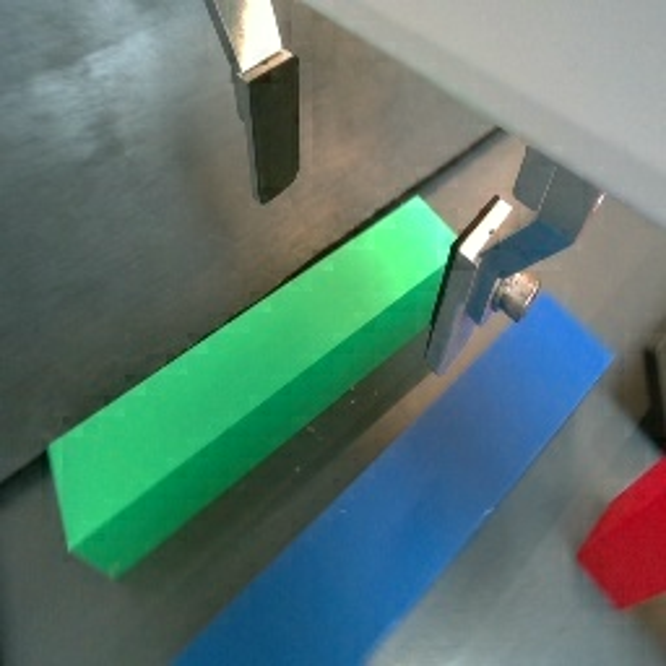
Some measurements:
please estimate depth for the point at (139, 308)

20.7 centimeters

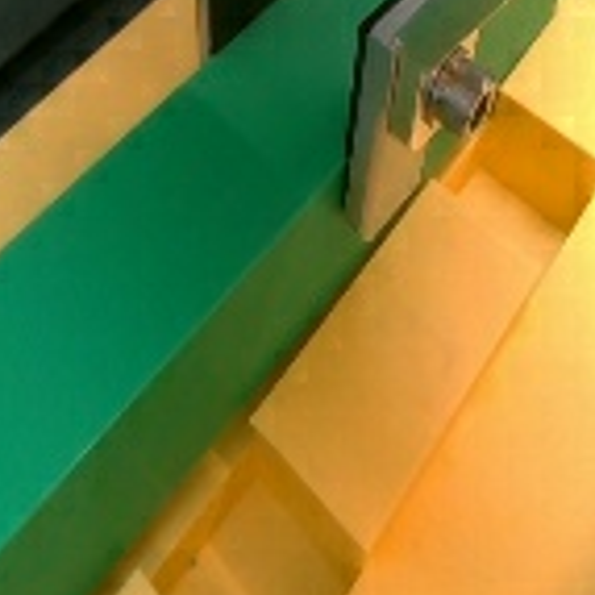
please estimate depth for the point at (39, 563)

10.8 centimeters

